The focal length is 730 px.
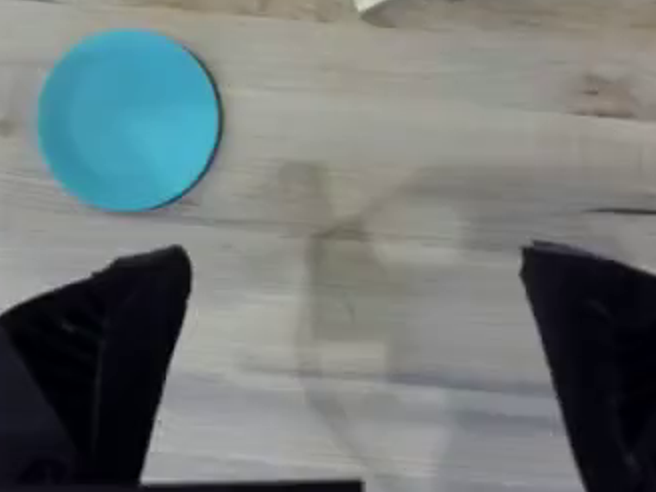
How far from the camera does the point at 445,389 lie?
0.465m

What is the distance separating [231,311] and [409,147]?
15.4cm

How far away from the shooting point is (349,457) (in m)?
0.469

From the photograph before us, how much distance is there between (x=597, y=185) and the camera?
45.6 cm

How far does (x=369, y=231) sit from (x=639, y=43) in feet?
0.684

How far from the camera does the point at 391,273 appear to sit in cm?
46.4

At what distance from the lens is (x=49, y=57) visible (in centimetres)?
46.9

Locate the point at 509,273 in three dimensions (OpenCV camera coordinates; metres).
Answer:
(0.114, 0.017, 0.460)

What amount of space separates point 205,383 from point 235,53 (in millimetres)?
211

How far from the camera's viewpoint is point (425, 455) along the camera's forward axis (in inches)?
18.38

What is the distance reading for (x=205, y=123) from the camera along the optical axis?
1.506ft

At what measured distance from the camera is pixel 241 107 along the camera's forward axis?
1.523 feet

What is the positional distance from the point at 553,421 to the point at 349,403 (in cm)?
12.9

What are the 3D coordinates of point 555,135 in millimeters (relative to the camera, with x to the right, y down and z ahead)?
(144, -70, 456)

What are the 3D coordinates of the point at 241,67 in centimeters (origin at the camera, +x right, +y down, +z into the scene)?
(-5.5, -11.4, 46.3)

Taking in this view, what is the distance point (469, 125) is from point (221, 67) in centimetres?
16.2

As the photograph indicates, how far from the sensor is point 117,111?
18.28 inches

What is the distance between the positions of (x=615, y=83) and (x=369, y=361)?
0.235 m
